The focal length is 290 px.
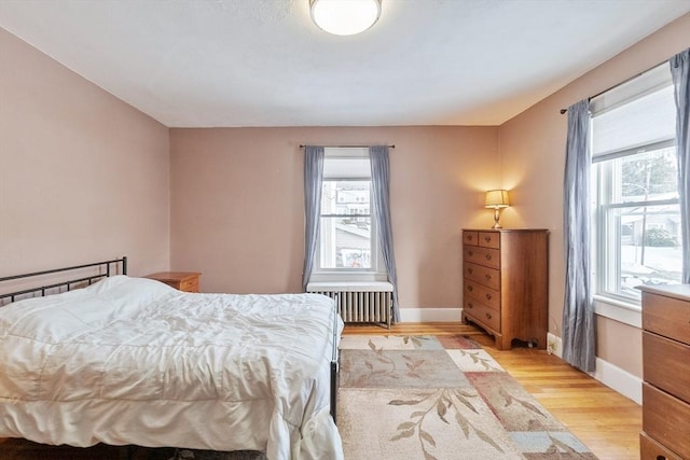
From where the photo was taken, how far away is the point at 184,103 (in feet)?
10.5

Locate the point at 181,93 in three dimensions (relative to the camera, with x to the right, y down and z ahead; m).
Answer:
(-1.63, -1.37, 2.93)

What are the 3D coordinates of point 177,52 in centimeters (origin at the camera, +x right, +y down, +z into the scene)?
(-127, -135, 222)

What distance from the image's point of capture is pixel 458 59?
2.35 meters

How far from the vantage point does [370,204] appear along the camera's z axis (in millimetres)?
4051

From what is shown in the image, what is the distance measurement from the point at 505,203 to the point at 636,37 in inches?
73.2

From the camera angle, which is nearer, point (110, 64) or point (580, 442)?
point (580, 442)

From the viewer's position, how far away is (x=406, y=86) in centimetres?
281

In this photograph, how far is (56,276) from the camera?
7.73ft

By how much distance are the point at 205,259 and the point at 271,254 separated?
34.9 inches

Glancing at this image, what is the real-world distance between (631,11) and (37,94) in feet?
13.5

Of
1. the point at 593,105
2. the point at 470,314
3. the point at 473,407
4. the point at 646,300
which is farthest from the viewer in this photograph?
the point at 470,314

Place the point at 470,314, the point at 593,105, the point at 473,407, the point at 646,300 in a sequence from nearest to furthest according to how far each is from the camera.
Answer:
1. the point at 646,300
2. the point at 473,407
3. the point at 593,105
4. the point at 470,314

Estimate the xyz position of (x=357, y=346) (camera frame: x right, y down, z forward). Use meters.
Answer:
(0.14, 1.27, 3.21)

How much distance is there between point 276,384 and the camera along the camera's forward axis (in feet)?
4.41

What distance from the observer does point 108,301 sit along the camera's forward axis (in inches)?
83.5

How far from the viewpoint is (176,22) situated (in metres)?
1.89

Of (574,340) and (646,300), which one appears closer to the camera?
(646,300)

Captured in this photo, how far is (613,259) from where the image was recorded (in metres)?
2.49

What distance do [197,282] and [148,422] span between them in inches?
92.0

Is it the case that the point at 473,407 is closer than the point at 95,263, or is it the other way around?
the point at 473,407

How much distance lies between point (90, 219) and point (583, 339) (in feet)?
14.8

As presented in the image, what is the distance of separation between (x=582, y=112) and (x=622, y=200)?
83cm
